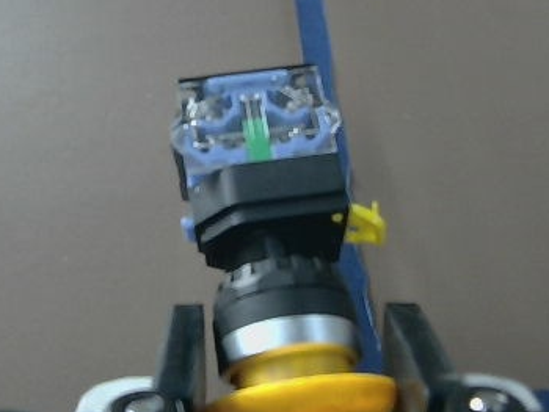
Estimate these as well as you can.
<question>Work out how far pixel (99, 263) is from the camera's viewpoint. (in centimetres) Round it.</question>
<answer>Approximately 19 cm.</answer>
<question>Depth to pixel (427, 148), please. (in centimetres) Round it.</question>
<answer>Approximately 21 cm.</answer>
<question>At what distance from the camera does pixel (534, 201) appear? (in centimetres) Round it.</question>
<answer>Approximately 20 cm.</answer>
